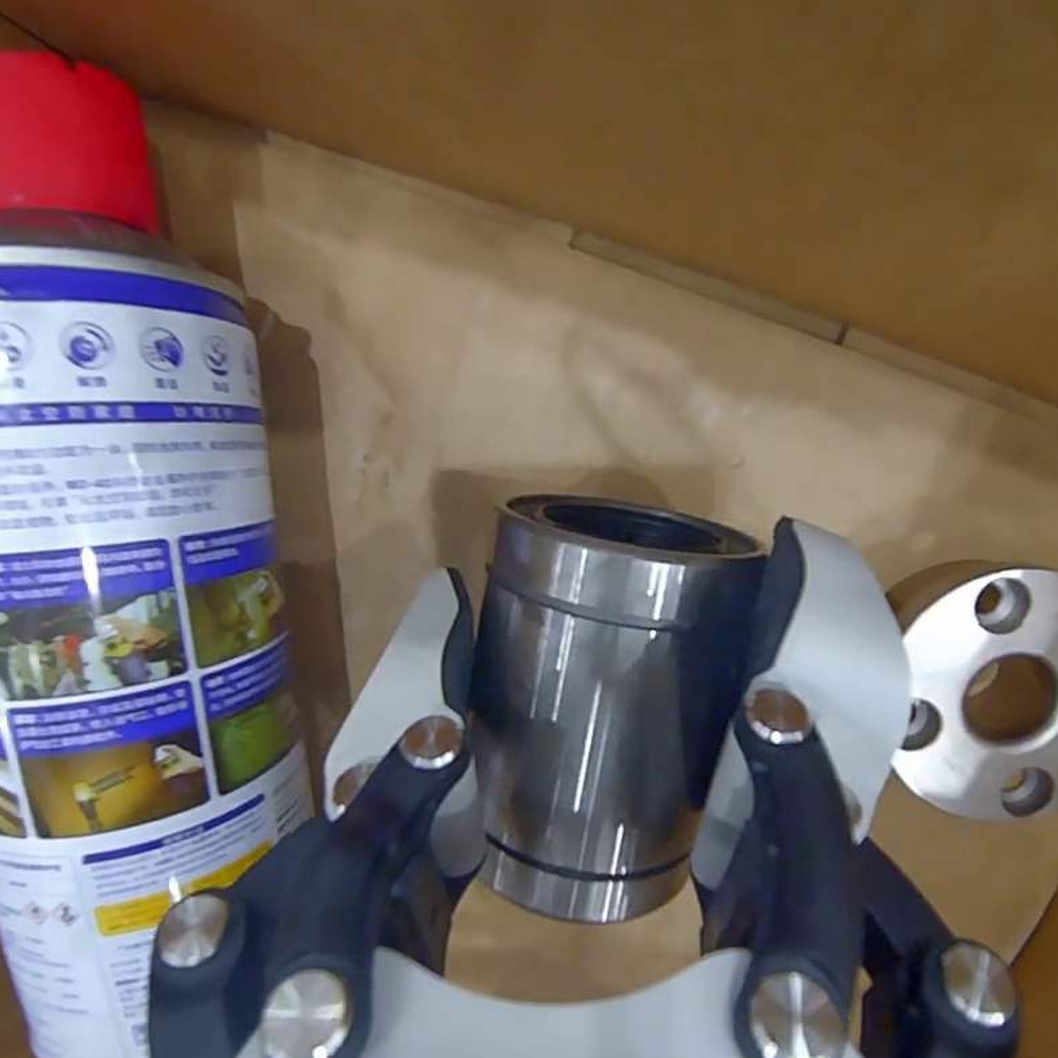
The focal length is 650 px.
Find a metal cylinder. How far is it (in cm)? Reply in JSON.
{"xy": [617, 613], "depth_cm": 9.5}
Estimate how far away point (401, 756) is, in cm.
8.9
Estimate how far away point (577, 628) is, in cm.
9.6
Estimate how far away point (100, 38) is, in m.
0.110
